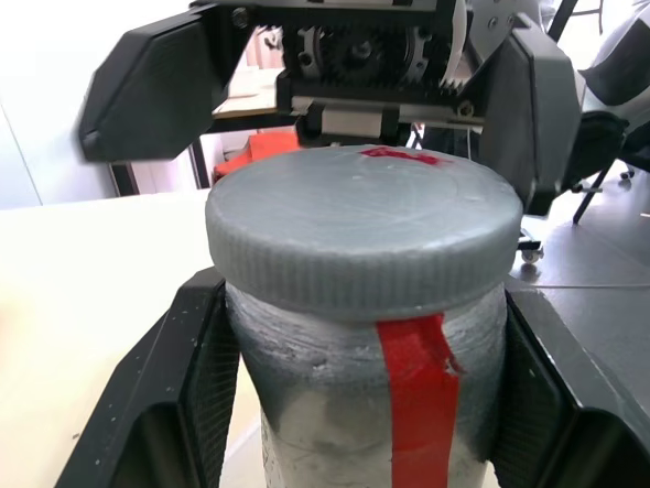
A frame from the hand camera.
1. Checking: how far is the spot at pixel x=448, y=120 from my camera right now? Report lengths in centimeters.
around 13.2 centimetres
2. Tell me: the spot at pixel x=267, y=328 or the spot at pixel x=291, y=34, which is nearer the camera?
the spot at pixel x=267, y=328
3. Quick one: depth of the spot at pixel x=450, y=110? Report lengths in centimeters.
around 13.0 centimetres
4. Range to the spot at pixel x=391, y=108? Report lengths in centimeters.
around 13.6 centimetres
5. What's the depth to the spot at pixel x=179, y=114? Report lengths in centimeters.
around 10.2 centimetres
6. Report the depth value at the spot at pixel x=553, y=49. Report lengths in centimeters.
around 8.2 centimetres
7. Compute the norm of the vector from the spot at pixel x=391, y=108 to the spot at pixel x=553, y=49. Report lengths in centimeters.
around 5.8 centimetres
